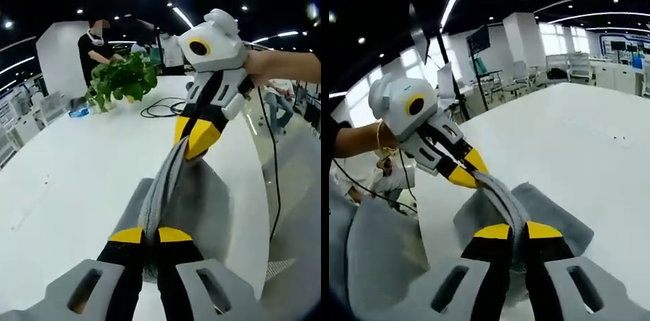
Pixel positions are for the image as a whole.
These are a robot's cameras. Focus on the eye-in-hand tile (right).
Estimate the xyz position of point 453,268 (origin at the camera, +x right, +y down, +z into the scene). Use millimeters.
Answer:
(-19, 48, 52)

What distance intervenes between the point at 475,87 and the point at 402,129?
2.31m

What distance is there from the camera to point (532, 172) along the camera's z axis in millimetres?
358

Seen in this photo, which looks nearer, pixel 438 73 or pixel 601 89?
pixel 601 89

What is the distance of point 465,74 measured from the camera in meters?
4.38

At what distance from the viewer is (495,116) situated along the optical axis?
753 millimetres

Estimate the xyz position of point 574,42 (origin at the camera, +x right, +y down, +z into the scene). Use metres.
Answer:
(3.281, -4.994, 3.945)

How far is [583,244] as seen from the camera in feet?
0.56

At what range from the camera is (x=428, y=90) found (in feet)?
0.52

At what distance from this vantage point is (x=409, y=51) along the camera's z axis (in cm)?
325.4

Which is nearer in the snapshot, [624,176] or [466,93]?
[624,176]

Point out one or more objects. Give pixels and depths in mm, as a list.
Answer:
- towel (559, 221): 213 mm

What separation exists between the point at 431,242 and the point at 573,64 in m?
3.16

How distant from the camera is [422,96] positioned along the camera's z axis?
0.513 ft

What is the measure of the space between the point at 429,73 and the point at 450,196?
4857 mm

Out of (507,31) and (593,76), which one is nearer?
(593,76)

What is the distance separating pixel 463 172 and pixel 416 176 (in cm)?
44.1

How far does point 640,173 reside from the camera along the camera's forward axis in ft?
0.69
